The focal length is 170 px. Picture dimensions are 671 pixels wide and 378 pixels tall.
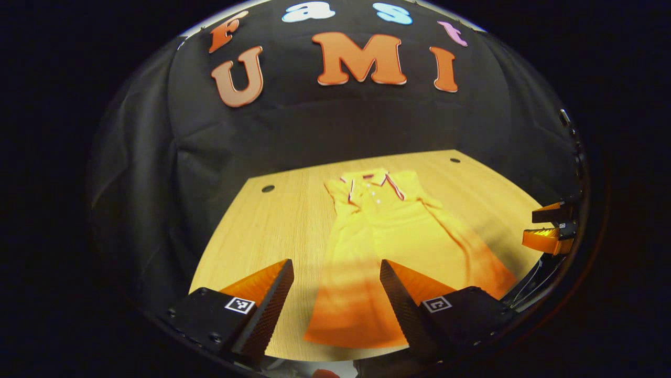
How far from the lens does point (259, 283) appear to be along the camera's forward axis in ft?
0.300

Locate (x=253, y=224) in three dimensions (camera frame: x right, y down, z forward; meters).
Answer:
(-0.236, 0.109, 0.440)

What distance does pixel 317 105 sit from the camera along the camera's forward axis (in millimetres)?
614

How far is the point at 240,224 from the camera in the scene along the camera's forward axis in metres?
0.444

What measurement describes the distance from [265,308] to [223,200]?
0.905 m

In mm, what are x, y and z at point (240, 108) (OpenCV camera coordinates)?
(-418, -419, 572)

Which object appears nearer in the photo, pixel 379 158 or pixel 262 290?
pixel 262 290

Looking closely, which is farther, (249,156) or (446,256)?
(249,156)

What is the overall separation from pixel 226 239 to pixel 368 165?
2.071 feet

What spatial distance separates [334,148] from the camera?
749 mm

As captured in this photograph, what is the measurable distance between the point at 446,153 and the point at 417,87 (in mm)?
434

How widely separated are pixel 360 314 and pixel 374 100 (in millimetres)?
804

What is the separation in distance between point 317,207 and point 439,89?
2.797ft

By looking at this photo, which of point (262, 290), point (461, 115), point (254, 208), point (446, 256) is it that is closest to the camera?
point (262, 290)

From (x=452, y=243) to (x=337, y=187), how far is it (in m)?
0.402

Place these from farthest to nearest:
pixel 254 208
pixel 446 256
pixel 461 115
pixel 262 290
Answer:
pixel 461 115 → pixel 254 208 → pixel 446 256 → pixel 262 290

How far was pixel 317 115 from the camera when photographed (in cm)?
64.4

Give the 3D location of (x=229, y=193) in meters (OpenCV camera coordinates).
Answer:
(-0.565, 0.010, 0.776)

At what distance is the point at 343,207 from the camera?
0.458 meters

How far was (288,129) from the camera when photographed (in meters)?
0.668

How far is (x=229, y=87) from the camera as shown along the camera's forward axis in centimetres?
50.7

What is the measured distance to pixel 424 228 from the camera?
33.2 cm

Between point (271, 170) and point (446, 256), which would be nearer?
point (446, 256)
